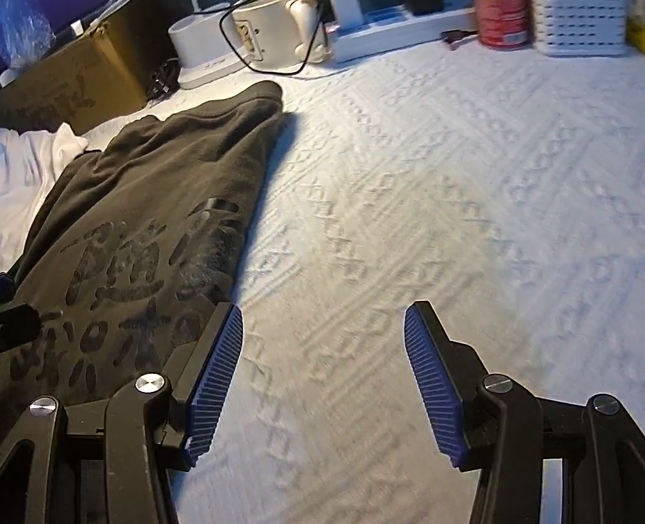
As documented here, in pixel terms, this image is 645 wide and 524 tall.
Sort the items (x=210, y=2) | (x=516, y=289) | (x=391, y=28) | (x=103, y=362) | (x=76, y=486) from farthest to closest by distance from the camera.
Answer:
(x=210, y=2) > (x=391, y=28) > (x=103, y=362) > (x=516, y=289) > (x=76, y=486)

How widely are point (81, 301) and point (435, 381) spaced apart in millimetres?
230

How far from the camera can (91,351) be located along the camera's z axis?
7.74 inches

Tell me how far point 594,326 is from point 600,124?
156 millimetres

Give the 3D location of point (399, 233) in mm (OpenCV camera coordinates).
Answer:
(43, -16, 213)

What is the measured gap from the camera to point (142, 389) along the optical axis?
0.077 m

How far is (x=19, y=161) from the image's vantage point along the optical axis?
0.370 metres

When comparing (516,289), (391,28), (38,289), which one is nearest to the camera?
(516,289)

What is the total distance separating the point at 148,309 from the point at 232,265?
5.7 centimetres

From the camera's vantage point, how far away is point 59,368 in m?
0.191

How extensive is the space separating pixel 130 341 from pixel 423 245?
0.563ft

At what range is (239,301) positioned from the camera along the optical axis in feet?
0.716

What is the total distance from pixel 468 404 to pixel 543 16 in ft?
1.101

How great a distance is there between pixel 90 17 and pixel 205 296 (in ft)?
1.287

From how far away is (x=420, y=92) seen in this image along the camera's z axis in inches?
11.41

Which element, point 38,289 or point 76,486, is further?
point 38,289

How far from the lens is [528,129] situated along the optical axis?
0.227m

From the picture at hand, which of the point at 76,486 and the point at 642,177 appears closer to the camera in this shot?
the point at 76,486

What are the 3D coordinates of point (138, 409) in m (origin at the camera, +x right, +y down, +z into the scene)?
(-0.038, 0.032, 0.071)

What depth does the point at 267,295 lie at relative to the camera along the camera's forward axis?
0.704 feet

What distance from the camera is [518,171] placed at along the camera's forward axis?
0.210 meters

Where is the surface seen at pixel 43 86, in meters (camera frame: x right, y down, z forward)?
(-0.369, -0.214, 0.366)

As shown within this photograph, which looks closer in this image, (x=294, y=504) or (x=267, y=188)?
(x=294, y=504)
